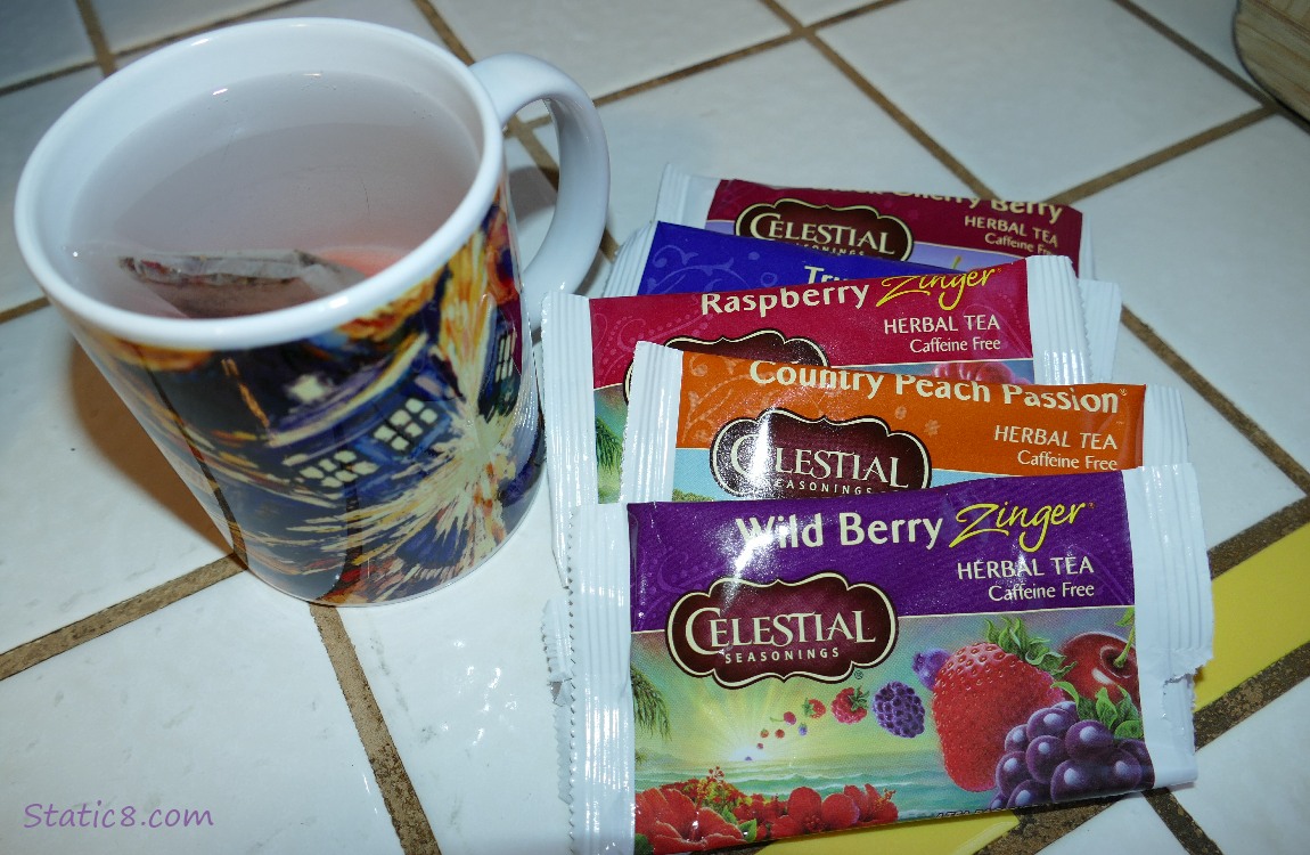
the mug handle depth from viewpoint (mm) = 258
